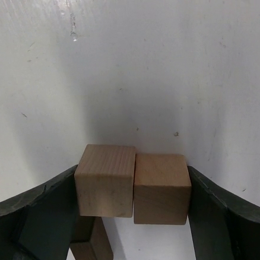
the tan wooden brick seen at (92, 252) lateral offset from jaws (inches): left: 1.0
